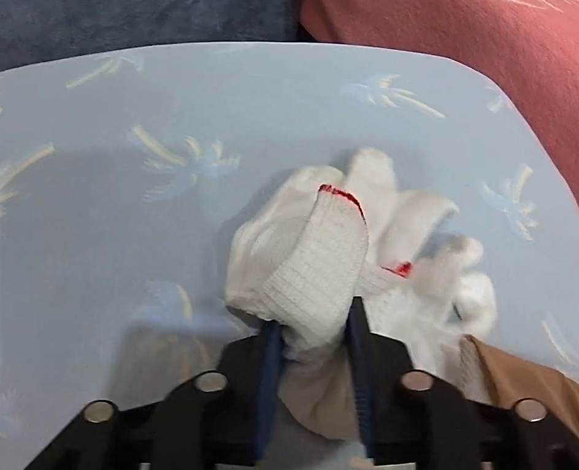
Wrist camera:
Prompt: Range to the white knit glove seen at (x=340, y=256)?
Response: 10.5 cm

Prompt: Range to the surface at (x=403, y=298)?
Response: 12.8 cm

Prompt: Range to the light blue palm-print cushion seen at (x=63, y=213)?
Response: 13.6 cm

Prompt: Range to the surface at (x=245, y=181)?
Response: 15.5 cm

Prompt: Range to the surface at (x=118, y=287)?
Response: 12.6 cm

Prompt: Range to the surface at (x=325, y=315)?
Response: 9.9 cm

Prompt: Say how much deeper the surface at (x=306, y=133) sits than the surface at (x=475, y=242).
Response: 3.5 cm

